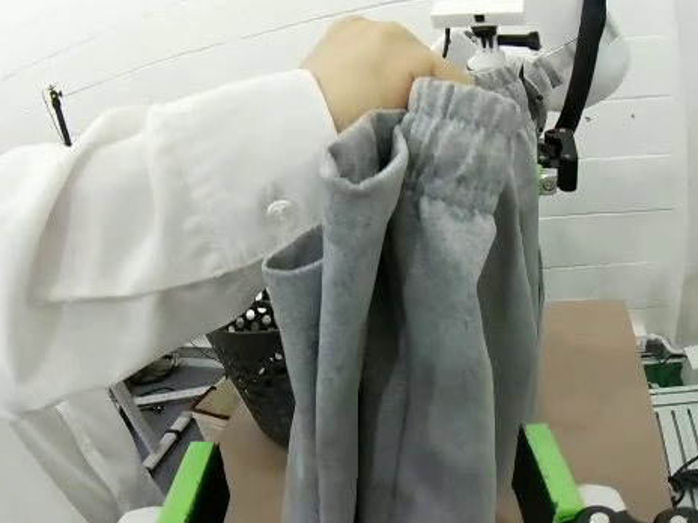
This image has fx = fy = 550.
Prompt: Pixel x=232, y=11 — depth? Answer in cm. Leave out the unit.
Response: 174.9

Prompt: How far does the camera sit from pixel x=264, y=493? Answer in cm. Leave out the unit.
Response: 61.5

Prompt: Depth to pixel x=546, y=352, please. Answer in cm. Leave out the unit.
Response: 77.0

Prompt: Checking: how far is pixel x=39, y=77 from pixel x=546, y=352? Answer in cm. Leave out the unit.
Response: 230.3

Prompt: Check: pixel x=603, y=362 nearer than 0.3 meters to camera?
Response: No.

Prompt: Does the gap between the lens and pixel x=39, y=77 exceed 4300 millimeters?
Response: No.

